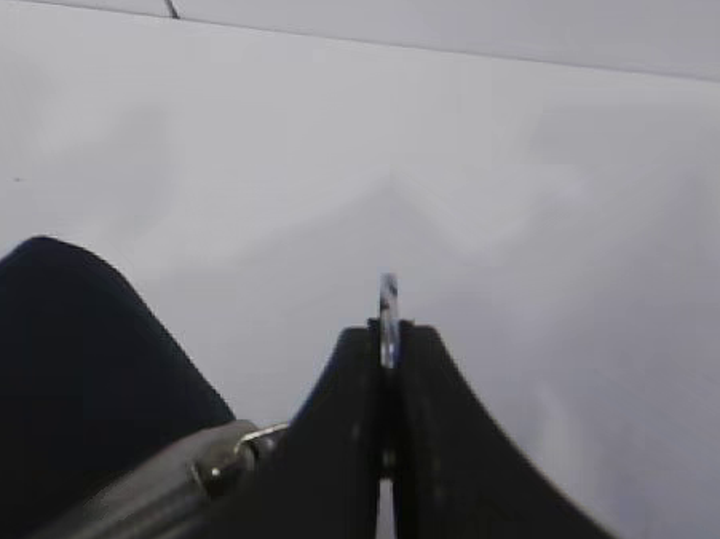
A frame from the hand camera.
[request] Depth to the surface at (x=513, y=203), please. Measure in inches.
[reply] 15.7
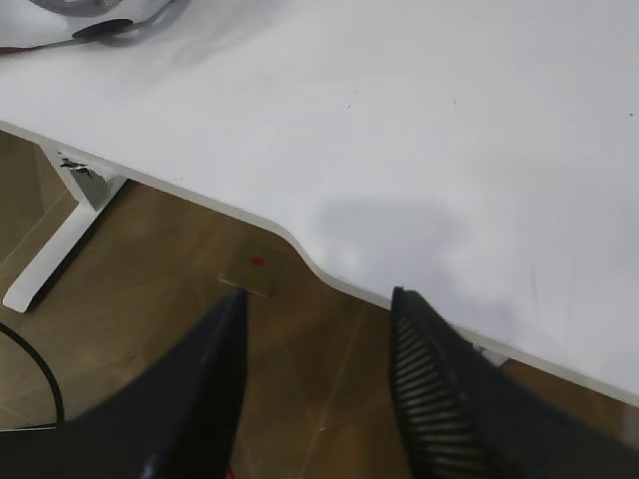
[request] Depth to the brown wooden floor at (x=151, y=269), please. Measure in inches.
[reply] 47.2
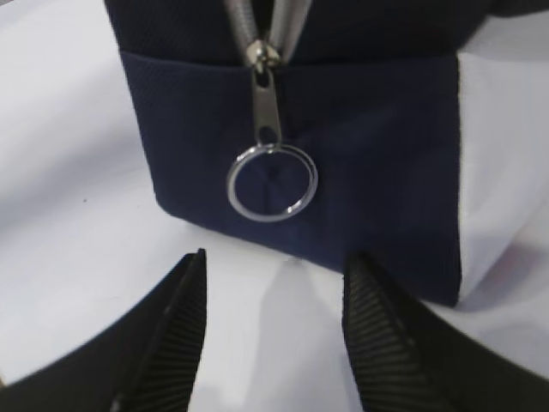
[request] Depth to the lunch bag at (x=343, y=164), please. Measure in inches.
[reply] 5.0
